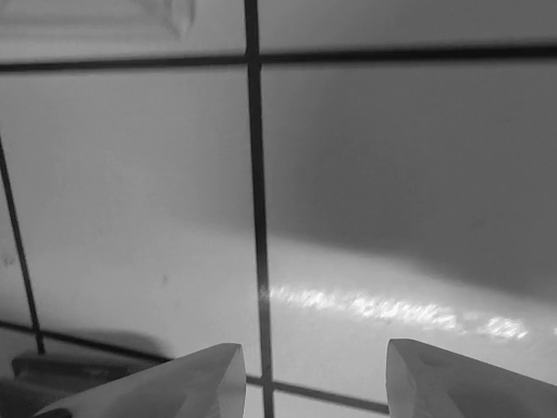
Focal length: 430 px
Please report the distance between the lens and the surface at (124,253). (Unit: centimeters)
The distance between the lens and the surface at (124,253) is 14.8 cm.

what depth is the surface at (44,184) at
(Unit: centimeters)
Relative to the camera, the surface at (44,184) sits at a depth of 15.3 cm.

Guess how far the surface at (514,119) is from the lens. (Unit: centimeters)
In camera coordinates, the surface at (514,119) has a depth of 9.3 cm.

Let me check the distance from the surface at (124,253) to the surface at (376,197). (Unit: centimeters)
Going straight from the surface at (124,253) to the surface at (376,197) covers 8.8 cm.

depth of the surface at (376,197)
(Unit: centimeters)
The picture puts the surface at (376,197) at a depth of 11.0 cm.

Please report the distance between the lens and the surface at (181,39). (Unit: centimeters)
The surface at (181,39) appears at a camera distance of 11.8 cm.

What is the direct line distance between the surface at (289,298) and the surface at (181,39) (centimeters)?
Straight-line distance, the surface at (289,298) to the surface at (181,39): 7.9 cm.

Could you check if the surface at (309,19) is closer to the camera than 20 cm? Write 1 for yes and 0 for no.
1

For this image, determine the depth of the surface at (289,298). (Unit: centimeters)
The scene depth at the surface at (289,298) is 12.8 cm.

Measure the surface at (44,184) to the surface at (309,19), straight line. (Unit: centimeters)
The distance separating the surface at (44,184) and the surface at (309,19) is roughly 10.8 cm.

